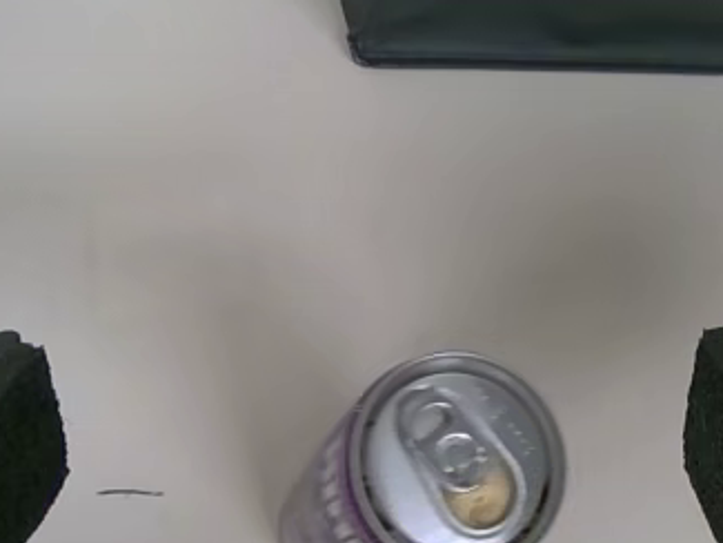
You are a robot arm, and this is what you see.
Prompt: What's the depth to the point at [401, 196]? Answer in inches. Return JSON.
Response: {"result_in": 16.0}

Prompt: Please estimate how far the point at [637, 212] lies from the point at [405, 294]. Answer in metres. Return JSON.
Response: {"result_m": 0.132}

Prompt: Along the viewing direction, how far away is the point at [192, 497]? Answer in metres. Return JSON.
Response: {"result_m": 0.340}

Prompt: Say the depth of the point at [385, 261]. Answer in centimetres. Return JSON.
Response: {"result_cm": 39.2}

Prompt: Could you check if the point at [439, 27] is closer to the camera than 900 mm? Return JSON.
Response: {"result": true}

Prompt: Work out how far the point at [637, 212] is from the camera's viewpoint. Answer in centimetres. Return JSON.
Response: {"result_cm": 42.9}

